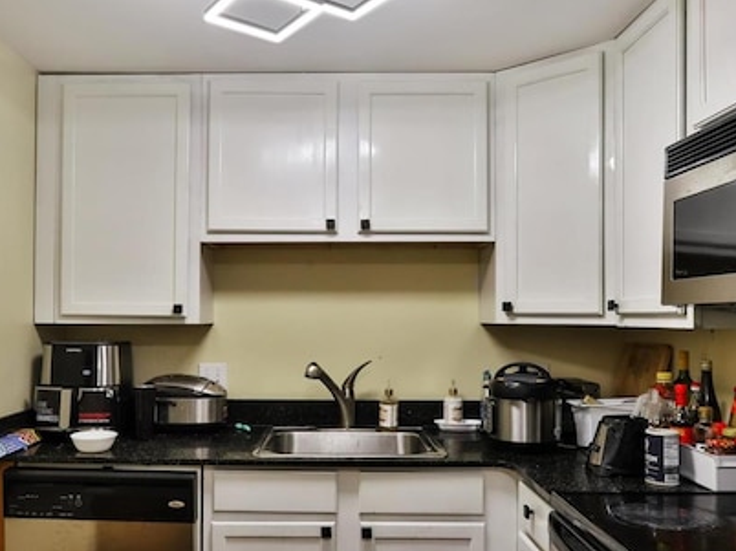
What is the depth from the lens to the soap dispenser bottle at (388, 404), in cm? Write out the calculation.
Opposite edges: (389, 384), (388, 429)
Actual size across the view ≈ 18.8 cm
Size in the image = sqrt((389 - 388)^2 + (429 - 384)^2) = 45 px
Focal length ≈ 590 px
Distance = focal length * actual size / size in the image = 590 * 18.8 / 45 = 246.5 cm
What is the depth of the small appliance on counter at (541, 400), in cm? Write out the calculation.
Opposite edges: (483, 387), (599, 387)
Actual size across the view ≈ 40.5 cm
Size in the image = 599 - 483 = 116 px
Distance = focal length * actual size / size in the image = 590 * 40.5 / 116 = 206.0 cm
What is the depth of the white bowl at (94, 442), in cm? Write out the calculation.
Opposite edges: (69, 438), (118, 436)
Actual size across the view ≈ 16.8 cm
Size in the image = sqrt((118 - 69)^2 + (438 - 436)^2) = 49 px
Distance = focal length * actual size / size in the image = 590 * 16.8 / 49 = 202.3 cm
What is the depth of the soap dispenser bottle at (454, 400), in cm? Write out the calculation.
Opposite edges: (453, 379), (453, 421)
Actual size across the view ≈ 17.2 cm
Size in the image = 421 - 379 = 42 px
Distance = focal length * actual size / size in the image = 590 * 17.2 / 42 = 241.6 cm
